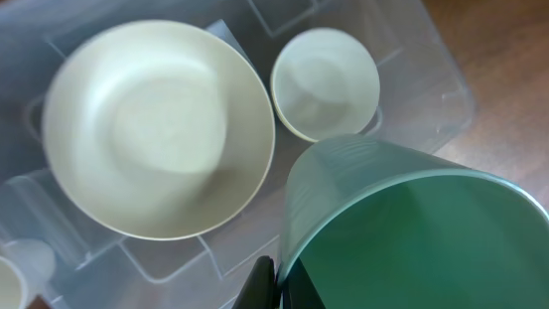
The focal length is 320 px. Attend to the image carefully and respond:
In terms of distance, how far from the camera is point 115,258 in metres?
0.363

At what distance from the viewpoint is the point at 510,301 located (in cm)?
10.4

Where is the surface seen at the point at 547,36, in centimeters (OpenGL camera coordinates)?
(41.7, 18.0, -47.9)

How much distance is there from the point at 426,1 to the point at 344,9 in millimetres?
123

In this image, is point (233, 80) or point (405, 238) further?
point (233, 80)

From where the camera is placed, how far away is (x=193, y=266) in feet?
1.248

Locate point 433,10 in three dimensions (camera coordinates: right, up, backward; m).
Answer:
(0.219, 0.199, -0.439)

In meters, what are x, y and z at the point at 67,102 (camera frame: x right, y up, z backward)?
(-0.187, 0.046, -0.293)

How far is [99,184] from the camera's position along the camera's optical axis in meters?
0.310

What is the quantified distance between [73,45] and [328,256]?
1.152 feet

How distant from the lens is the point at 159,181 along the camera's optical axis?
34.2 centimetres

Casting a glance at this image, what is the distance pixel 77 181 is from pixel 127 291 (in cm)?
15.0

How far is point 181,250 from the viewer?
377mm

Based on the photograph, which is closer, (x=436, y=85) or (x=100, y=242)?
(x=100, y=242)

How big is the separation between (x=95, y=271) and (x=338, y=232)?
314mm

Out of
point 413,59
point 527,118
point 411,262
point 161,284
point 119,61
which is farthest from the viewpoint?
point 527,118

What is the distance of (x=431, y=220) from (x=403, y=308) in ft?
0.134

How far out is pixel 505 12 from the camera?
46.3 centimetres

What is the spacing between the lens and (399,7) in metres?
0.428

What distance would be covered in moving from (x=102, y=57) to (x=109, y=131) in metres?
0.072

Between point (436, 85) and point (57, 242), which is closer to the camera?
point (57, 242)

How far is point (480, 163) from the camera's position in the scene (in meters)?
0.460

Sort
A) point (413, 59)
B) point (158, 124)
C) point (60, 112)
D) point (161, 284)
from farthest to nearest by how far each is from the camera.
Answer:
point (413, 59), point (161, 284), point (158, 124), point (60, 112)
